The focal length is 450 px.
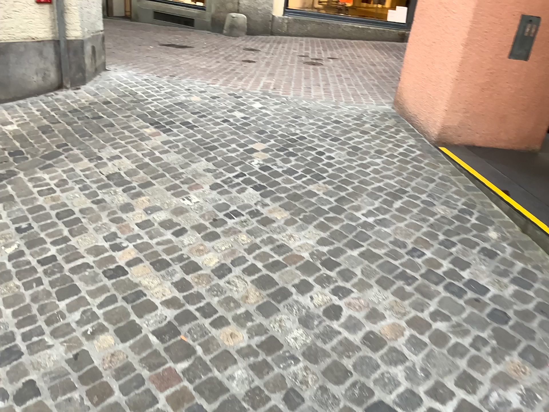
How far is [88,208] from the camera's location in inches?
106

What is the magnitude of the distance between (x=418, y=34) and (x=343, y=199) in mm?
2054

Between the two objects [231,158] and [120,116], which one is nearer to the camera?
[231,158]

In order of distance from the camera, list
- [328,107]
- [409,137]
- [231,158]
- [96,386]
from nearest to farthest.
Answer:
1. [96,386]
2. [231,158]
3. [409,137]
4. [328,107]

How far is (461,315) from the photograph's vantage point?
6.60 feet

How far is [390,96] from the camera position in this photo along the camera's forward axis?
4.95 meters

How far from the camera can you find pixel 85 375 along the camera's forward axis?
1681 mm

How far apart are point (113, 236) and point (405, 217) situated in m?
1.68

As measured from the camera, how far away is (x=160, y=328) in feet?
6.22

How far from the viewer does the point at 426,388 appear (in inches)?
65.8

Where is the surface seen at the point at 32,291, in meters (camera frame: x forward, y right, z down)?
(2.04, -1.06, 0.38)

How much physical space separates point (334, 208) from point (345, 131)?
1.37m

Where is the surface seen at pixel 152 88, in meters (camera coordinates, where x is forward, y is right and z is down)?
(4.76, -1.23, -1.24)

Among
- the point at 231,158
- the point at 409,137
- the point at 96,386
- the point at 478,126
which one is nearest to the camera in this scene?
the point at 96,386

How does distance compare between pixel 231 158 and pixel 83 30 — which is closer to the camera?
pixel 231 158

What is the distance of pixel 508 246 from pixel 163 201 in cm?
200

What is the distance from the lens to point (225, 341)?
1.84 m

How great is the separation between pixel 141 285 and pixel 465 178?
92.7 inches

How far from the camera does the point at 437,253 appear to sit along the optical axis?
241cm

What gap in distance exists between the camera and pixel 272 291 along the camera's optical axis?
2.12 m

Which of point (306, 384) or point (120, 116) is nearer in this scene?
point (306, 384)

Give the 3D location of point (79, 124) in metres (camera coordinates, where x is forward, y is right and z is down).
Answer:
(3.83, -1.61, -0.69)

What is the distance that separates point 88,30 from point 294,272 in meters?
3.47
